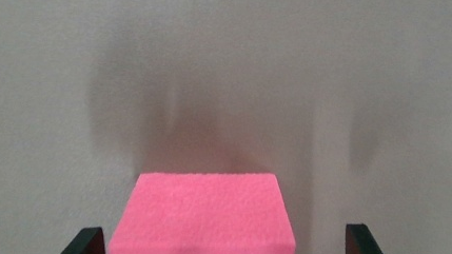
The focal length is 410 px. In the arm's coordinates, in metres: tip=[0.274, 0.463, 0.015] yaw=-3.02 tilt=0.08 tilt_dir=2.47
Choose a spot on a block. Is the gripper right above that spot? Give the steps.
Block: at (199, 252)
Spot straight below the gripper: (225, 232)
Error right in the picture ≈ -0.008 m
Error up in the picture ≈ 0.017 m (measured parallel to the ground, though from here the point appears below the landing spot)
Picture right, in the arm's axes = (cos(yaw), sin(yaw)) = (cos(-3.02), sin(-3.02)) = (-0.993, -0.121)
Picture up, in the arm's axes = (-sin(yaw), cos(yaw)) = (0.121, -0.993)
Move = error right × picture right + error up × picture up = -0.008 × (-0.993, -0.121) + 0.017 × (0.121, -0.993) = (0.010, -0.016) m
Target = tip + move = (0.274, 0.463) + (0.010, -0.016) = (0.284, 0.447) m
Distance to move = √(0.010² + (-0.016)²) = 0.019 m
Lined up (within 0.02 m)? 0.019 < 0.02, so yes
